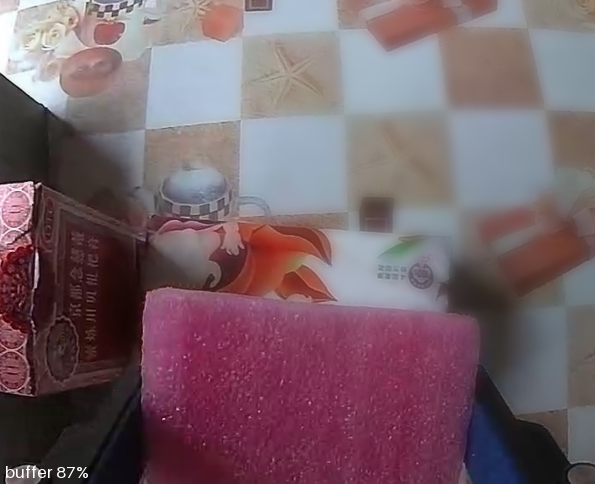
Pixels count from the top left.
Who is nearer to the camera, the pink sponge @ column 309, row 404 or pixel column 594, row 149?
the pink sponge @ column 309, row 404
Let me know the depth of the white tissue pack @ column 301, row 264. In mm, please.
roughly 241 mm
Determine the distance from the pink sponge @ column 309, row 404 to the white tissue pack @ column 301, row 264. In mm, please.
roughly 145 mm
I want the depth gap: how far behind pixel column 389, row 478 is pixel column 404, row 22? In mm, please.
roughly 226 mm
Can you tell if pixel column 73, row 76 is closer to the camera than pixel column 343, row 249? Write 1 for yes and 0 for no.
0
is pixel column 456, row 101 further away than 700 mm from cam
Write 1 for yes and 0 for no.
0
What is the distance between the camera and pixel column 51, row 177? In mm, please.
roughly 335 mm
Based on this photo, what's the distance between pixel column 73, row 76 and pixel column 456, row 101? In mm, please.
roughly 269 mm
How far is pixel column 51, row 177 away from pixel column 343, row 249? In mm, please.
roughly 221 mm
